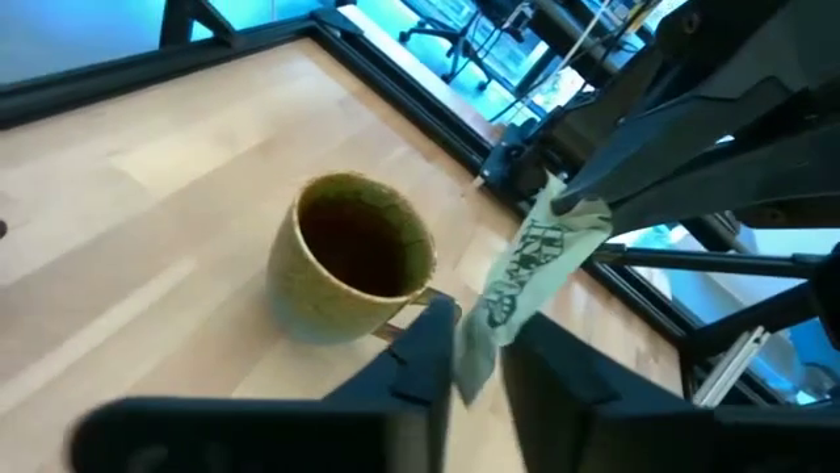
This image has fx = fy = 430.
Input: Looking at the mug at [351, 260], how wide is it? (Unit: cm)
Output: 10.9 cm
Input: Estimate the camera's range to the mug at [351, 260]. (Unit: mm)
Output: 343 mm
